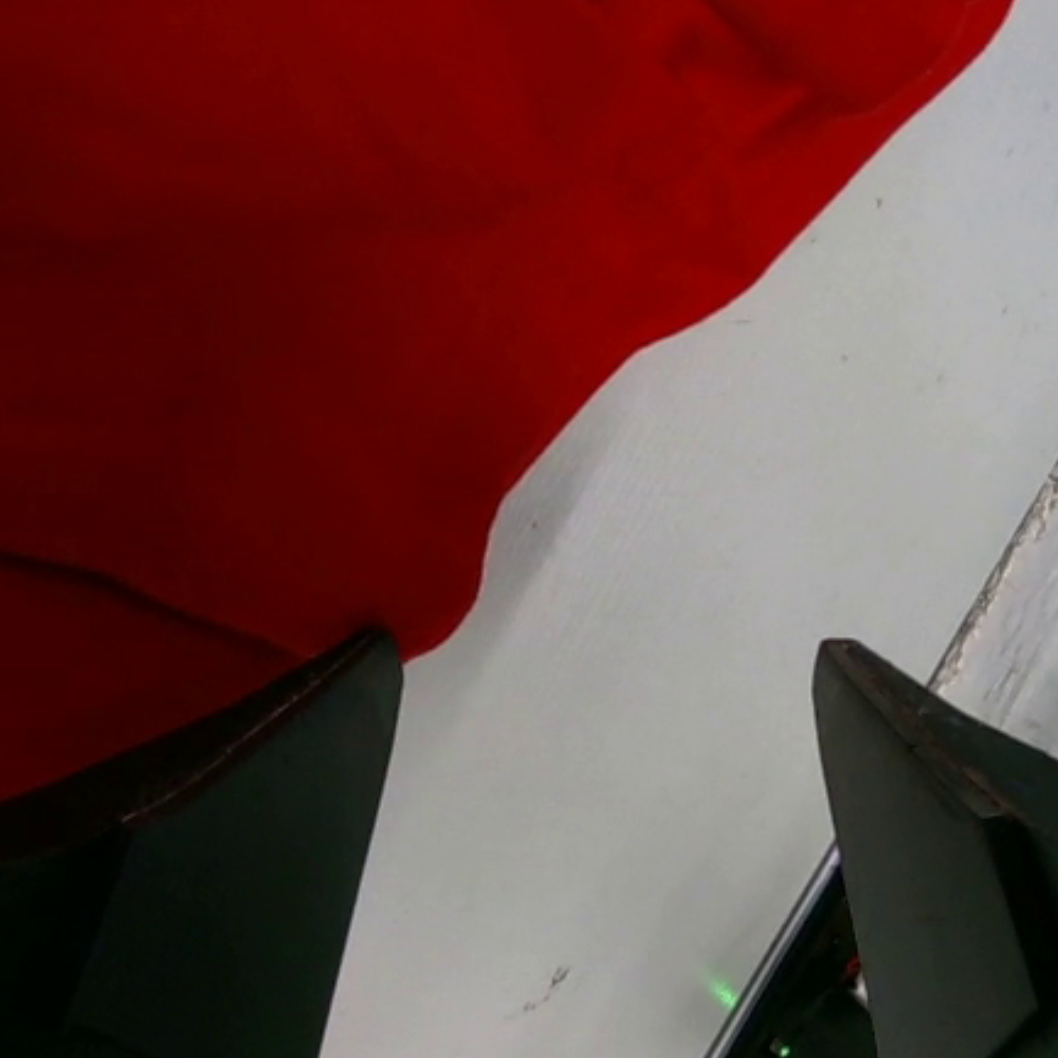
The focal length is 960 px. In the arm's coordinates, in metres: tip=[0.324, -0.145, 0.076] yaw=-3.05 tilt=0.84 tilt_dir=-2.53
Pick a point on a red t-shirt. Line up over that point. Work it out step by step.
Red t-shirt: pixel (238, 265)
Spot straight below the gripper: (422, 539)
Offset right in the image: about -0.036 m
Offset up in the image: about 0.063 m
Image right, in the arm's axes = (cos(yaw), sin(yaw)) = (cos(-3.05), sin(-3.05)) = (-0.996, -0.091)
Image up, in the arm's axes = (-sin(yaw), cos(yaw)) = (0.091, -0.996)
Move = offset right * image right + offset up * image up = -0.036 * (-0.996, -0.091) + 0.063 * (0.091, -0.996) = (0.042, -0.059) m
Target = tip + move = (0.324, -0.145) + (0.042, -0.059) = (0.366, -0.204) m
Distance to move = sqrt(0.042^2 + (-0.059)^2) = 0.072 m
Lined up before the move (within 0.02 m)? 0.072 >= 0.02, so no
